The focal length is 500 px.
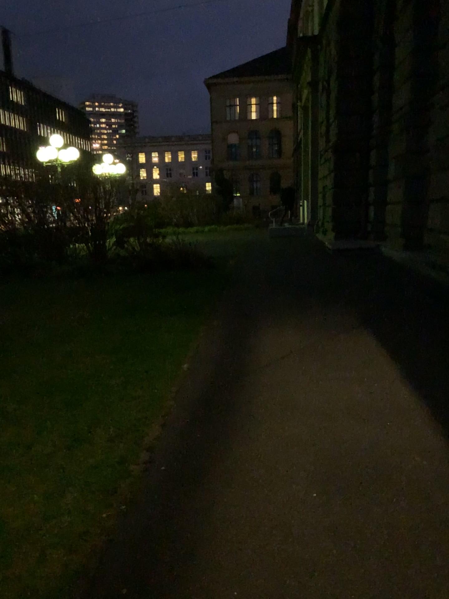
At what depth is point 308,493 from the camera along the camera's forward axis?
8.14 ft

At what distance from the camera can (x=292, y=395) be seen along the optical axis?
372 centimetres

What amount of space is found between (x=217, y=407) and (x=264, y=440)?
604 millimetres

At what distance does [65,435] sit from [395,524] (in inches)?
80.2

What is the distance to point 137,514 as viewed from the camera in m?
2.39

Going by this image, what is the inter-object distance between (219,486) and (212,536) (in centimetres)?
38

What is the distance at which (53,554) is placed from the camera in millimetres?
2117

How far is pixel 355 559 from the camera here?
6.70 feet

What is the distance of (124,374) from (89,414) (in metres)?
0.78

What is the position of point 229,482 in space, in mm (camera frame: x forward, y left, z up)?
(2631, -30, -1003)

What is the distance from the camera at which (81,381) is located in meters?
4.12

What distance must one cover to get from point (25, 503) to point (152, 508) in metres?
0.63

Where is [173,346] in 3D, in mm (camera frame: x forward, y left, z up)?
(4988, 507, -537)

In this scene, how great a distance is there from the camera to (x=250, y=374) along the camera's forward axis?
4184 millimetres

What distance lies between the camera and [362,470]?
2.66 m

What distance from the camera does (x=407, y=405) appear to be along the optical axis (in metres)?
3.48

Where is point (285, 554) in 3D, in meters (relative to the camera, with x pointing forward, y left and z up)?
(2.09, -0.26, -1.10)
